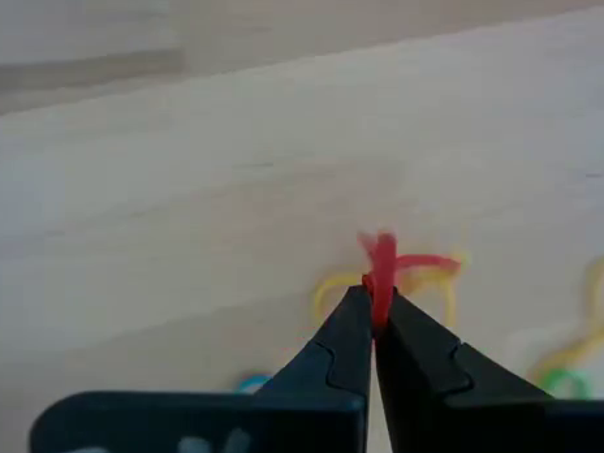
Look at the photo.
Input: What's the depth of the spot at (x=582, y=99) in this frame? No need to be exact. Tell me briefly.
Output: The spot at (x=582, y=99) lies at roughly 187 mm from the camera.
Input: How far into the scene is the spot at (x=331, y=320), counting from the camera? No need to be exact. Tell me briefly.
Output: The spot at (x=331, y=320) sits 83 mm from the camera.
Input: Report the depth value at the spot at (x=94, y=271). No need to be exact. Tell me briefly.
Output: The range from the camera to the spot at (x=94, y=271) is 167 mm.
